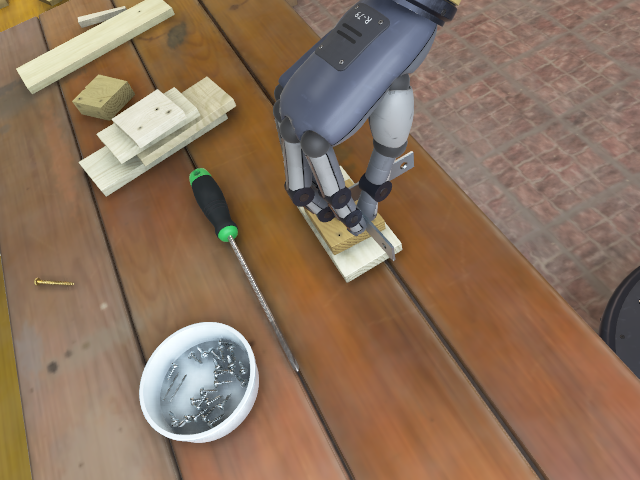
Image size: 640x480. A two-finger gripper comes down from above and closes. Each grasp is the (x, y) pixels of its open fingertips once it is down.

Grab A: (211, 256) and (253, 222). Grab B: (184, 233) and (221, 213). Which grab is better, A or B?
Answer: A

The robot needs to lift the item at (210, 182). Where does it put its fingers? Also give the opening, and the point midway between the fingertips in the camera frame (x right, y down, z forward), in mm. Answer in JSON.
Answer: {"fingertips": [[206, 235], [245, 225]], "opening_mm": 40, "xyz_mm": [-92, -10, 530]}

